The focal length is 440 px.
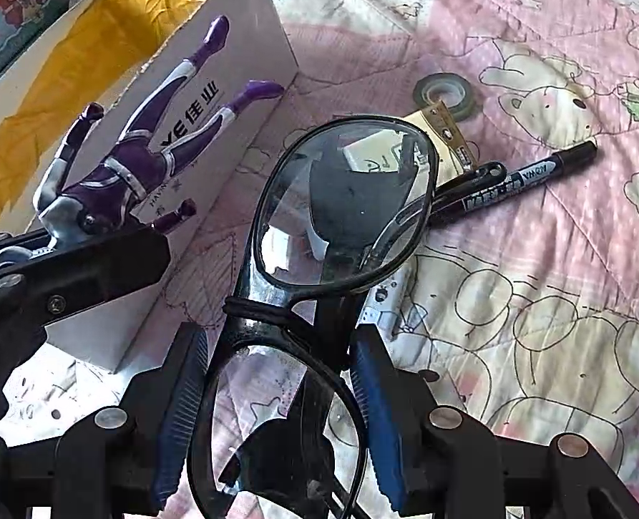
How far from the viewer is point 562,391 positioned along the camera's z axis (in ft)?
0.67

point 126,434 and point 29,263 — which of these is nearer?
point 126,434

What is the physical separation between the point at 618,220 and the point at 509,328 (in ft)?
0.35

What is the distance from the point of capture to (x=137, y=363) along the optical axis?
10.81 inches

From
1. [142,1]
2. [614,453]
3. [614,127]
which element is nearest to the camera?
[614,453]

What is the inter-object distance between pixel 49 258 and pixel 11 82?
0.36 metres

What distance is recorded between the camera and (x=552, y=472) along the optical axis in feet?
0.22

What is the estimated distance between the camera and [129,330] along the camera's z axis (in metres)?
0.28

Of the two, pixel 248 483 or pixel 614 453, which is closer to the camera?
pixel 248 483

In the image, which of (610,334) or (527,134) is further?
(527,134)

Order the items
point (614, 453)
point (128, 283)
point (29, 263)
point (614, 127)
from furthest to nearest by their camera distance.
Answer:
point (614, 127)
point (614, 453)
point (128, 283)
point (29, 263)

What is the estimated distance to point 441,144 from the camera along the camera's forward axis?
0.26 metres

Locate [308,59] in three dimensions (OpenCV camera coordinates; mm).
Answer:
(-8, -185, 382)

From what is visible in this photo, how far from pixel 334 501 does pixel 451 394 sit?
0.14m

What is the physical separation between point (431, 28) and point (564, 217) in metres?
0.22

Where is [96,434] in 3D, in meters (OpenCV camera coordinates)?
(-0.039, 0.033, 0.068)

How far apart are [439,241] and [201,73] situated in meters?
0.19

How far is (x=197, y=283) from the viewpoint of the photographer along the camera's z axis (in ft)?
0.96

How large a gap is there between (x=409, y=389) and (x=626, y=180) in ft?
0.85

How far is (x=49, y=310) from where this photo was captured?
0.319ft

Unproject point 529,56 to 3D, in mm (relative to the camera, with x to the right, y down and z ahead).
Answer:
(180, -163, 310)

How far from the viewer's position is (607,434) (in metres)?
0.18

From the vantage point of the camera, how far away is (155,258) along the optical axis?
125 millimetres
